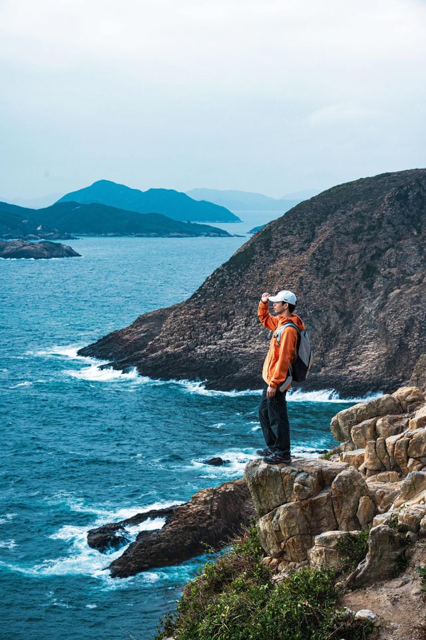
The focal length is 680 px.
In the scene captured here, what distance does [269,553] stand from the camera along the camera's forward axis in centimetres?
1446

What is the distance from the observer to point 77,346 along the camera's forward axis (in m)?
77.2

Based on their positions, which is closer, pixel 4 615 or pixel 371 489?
pixel 371 489

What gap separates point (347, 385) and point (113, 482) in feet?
85.9

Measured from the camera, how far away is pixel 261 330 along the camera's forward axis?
67.7 metres

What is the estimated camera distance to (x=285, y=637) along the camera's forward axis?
11367 mm

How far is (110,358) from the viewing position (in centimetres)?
7062

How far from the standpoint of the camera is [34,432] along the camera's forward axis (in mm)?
49344

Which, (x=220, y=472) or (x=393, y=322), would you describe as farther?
(x=393, y=322)

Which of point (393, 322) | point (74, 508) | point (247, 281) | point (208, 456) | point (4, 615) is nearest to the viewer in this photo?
point (4, 615)

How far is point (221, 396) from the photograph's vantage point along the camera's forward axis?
59.8 m

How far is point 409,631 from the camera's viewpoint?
34.9ft

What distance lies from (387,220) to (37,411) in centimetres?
4328

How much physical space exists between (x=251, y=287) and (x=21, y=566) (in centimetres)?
4724

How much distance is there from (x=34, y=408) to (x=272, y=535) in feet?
144

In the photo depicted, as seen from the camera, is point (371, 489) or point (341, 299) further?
point (341, 299)

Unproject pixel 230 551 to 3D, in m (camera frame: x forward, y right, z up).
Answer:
(15.55, 0.40, -5.31)

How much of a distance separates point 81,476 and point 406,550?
1248 inches

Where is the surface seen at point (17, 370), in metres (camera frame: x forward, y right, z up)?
(67.00, -19.26, -4.95)

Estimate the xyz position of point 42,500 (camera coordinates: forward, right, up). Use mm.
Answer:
(37688, -9430, -10021)

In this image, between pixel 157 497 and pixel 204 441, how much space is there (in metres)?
10.5

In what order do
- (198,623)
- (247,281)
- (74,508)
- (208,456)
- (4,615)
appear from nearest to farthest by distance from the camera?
1. (198,623)
2. (4,615)
3. (74,508)
4. (208,456)
5. (247,281)

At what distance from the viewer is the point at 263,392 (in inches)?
556
